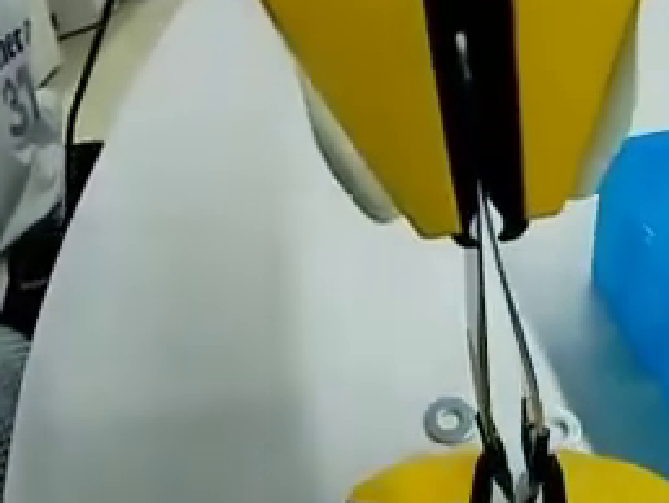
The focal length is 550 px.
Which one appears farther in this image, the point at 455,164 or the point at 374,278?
the point at 374,278

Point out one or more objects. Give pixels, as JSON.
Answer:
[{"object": "tweezers", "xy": [496, 353]}]

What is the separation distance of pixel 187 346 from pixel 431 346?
3.58 inches

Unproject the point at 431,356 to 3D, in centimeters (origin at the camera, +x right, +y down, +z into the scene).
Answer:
(3.1, 3.4, 17.6)

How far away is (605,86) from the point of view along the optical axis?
4.3 centimetres

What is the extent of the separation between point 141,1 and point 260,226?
14.683 ft

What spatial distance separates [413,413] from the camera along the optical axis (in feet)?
0.532

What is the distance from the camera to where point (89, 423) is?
0.600ft

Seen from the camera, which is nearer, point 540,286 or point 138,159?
point 540,286

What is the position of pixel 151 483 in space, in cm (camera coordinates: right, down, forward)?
(-6.4, 7.3, 16.1)

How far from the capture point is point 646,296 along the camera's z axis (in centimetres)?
13.5

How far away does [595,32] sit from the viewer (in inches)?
1.63

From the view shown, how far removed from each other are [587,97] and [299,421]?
147 mm

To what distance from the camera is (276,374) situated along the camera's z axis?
0.184 metres

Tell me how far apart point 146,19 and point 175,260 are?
3.774m

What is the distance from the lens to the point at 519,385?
0.524 ft

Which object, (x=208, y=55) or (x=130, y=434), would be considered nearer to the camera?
(x=130, y=434)

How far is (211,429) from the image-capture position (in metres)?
0.173
